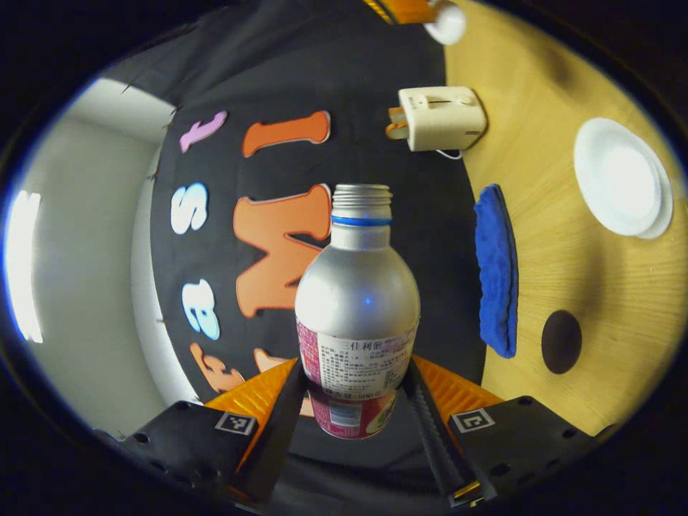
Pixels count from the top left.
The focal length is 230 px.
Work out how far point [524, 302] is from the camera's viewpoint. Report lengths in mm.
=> 296mm
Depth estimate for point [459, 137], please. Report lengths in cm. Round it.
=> 39cm
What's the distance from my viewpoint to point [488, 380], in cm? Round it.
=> 42cm
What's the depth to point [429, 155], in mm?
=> 547mm
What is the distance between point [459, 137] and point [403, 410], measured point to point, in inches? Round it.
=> 32in
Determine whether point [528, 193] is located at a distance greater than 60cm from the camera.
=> No
